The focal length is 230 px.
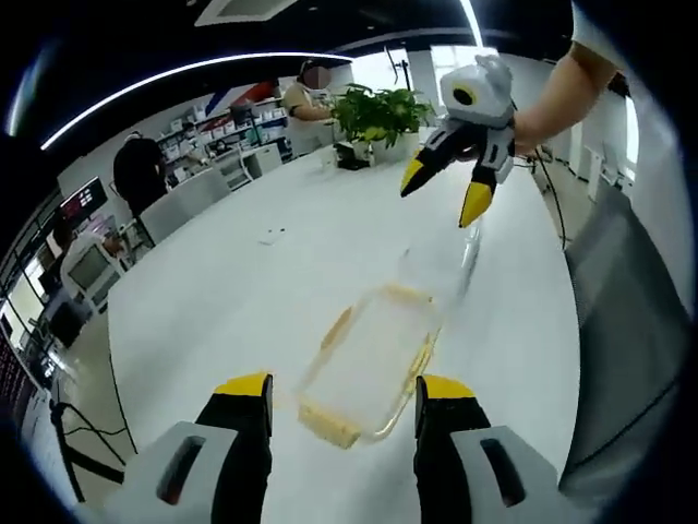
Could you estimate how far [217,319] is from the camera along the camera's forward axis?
325mm

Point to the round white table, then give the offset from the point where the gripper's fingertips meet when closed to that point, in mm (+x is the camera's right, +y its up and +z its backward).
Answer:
[219, 307], offset (-208, -11, -223)

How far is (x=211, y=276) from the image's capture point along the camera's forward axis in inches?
16.72

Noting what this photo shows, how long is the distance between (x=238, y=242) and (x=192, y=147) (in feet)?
14.56

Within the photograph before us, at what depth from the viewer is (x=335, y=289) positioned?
0.33 metres

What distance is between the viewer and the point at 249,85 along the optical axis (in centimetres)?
434.7

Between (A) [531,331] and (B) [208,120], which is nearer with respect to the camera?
(A) [531,331]

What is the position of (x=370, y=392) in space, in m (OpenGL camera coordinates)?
(0.026, -0.121, -0.207)

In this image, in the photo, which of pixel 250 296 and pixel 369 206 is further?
pixel 369 206

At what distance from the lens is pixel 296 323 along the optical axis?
29.4 cm

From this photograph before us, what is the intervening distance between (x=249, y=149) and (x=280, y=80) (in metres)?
3.01

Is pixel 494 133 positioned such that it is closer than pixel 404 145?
Yes

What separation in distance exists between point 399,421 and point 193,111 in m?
6.57

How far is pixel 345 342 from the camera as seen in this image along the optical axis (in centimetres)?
26.0

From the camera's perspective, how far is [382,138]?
0.69 metres

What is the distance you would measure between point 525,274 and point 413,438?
282mm

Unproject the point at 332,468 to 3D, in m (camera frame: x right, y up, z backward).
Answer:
(-0.011, -0.179, -0.151)

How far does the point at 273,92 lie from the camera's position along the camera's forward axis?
16.188 ft
